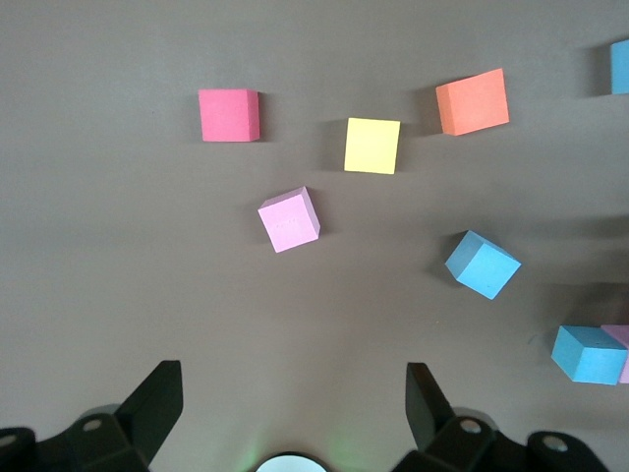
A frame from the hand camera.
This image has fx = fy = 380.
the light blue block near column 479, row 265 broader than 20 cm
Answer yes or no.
No.
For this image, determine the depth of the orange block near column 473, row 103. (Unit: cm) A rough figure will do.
43 cm.
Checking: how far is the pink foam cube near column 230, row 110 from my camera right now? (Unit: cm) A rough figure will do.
45 cm.
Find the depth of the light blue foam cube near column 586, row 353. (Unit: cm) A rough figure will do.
53 cm.
